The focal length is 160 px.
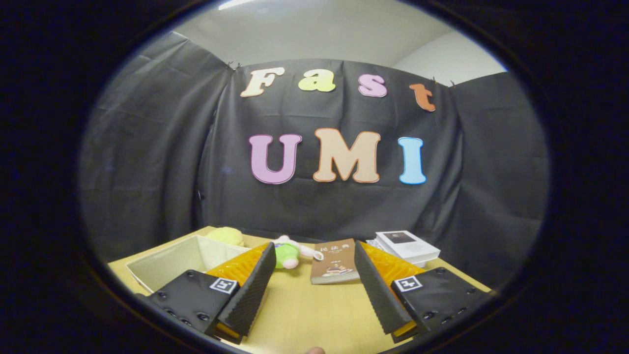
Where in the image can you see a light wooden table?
[304,314]

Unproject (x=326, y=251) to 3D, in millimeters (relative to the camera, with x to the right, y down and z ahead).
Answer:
(32, 305, 571)

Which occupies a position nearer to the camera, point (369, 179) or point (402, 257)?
point (402, 257)

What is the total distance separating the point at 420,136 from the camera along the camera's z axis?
85.3cm

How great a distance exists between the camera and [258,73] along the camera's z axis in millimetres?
900

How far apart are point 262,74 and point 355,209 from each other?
1.277 metres

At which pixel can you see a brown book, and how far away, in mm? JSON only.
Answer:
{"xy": [333, 262], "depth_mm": 477}

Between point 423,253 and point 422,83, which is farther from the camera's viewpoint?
point 422,83

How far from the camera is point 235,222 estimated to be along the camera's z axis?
88.8cm

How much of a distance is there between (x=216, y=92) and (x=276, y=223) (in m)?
1.210

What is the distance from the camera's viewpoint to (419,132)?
2.800ft

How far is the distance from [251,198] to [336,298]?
2.476ft

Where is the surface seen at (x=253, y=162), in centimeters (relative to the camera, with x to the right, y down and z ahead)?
(-37.8, -13.5, 88.7)

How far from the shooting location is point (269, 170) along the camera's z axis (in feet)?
2.901

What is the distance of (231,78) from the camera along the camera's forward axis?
903 mm

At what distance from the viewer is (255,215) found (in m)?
0.884

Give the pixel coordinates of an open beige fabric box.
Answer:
(172, 260)

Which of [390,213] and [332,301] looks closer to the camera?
[332,301]

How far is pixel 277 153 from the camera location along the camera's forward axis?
2.899 feet

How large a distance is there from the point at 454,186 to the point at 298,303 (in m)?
1.159

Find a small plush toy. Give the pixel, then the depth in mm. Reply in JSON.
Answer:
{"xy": [289, 253], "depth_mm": 447}
